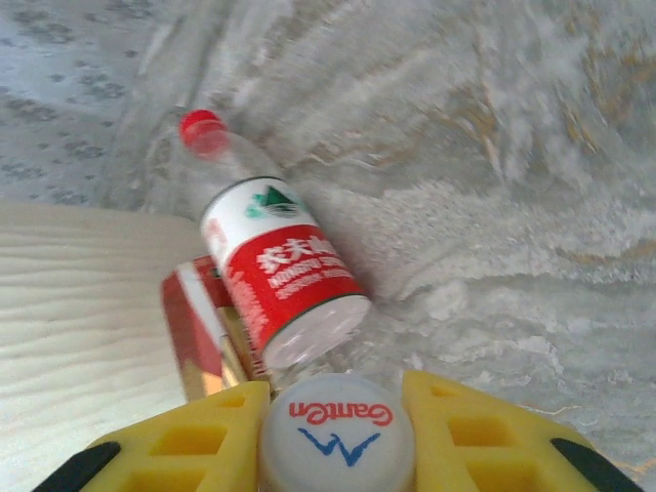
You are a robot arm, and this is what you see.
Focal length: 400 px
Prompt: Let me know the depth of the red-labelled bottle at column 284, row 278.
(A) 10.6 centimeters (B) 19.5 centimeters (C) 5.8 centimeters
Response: (B) 19.5 centimeters

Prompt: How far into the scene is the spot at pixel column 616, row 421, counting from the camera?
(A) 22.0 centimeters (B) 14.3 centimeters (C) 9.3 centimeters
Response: (B) 14.3 centimeters

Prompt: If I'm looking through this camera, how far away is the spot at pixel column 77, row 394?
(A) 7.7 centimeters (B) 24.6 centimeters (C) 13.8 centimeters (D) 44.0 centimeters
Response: (B) 24.6 centimeters

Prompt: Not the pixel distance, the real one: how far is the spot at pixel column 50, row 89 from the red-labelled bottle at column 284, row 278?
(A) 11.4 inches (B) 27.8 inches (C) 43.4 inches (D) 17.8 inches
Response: (D) 17.8 inches

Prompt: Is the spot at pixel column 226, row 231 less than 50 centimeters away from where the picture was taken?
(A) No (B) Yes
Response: (B) Yes

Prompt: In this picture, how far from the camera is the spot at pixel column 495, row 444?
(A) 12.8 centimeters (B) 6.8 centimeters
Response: (B) 6.8 centimeters

